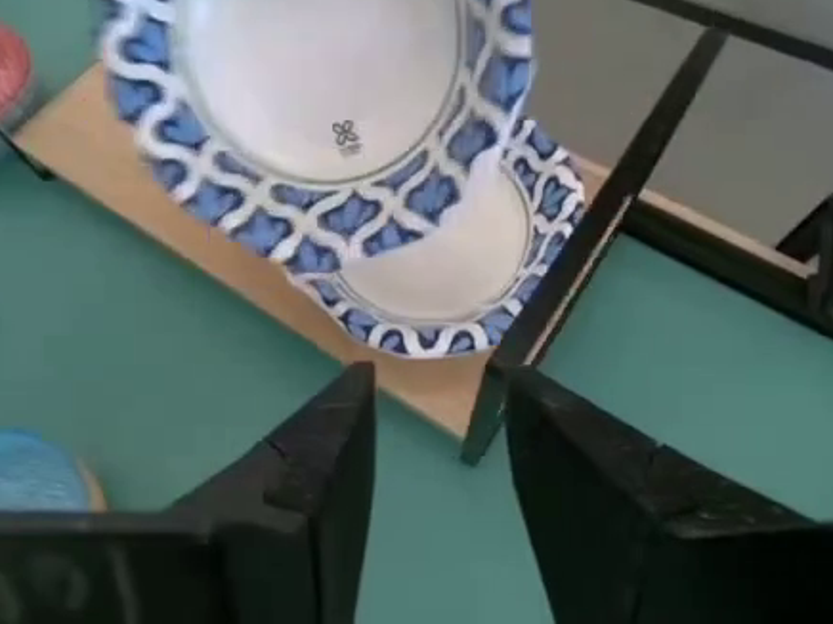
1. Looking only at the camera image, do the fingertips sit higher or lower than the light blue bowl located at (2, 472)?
Higher.
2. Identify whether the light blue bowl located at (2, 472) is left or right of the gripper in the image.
Left.
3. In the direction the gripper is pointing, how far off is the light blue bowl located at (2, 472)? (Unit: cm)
21.2cm.
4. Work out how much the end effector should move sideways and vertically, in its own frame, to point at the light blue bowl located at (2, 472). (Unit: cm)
24.5cm to the left and 18.4cm down.
